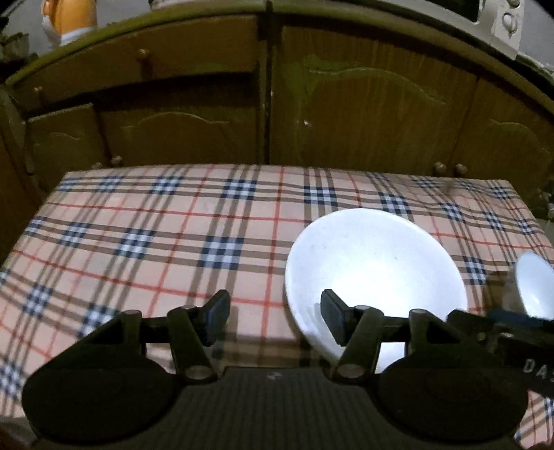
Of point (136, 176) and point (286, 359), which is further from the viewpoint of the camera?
point (136, 176)

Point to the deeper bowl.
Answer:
[534, 284]

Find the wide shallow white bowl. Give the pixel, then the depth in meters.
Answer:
(374, 270), 0.216 meters

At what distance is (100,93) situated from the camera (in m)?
0.382

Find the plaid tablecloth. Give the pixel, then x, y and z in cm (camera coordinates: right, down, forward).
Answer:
(173, 242), at (-10.5, 0.6, 25.0)

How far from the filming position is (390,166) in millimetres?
453

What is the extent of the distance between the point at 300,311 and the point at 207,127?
41.1 cm

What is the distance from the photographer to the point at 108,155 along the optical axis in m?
0.495

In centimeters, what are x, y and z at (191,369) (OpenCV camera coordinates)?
(-2.3, 3.6, 6.2)

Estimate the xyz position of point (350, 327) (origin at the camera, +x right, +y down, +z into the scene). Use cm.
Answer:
(3.3, 4.0, 10.6)

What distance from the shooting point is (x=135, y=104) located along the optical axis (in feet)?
1.345

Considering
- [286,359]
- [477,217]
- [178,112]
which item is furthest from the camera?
[178,112]

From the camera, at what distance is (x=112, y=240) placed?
0.807 ft

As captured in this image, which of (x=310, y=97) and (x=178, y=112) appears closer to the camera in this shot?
(x=310, y=97)

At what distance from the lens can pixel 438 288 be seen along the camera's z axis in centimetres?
18.2

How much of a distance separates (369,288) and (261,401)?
7.07 inches

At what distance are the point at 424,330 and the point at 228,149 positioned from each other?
46.9 cm

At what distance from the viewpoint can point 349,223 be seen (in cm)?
21.4

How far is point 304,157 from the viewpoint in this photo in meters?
0.467

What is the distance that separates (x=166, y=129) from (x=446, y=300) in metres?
0.525
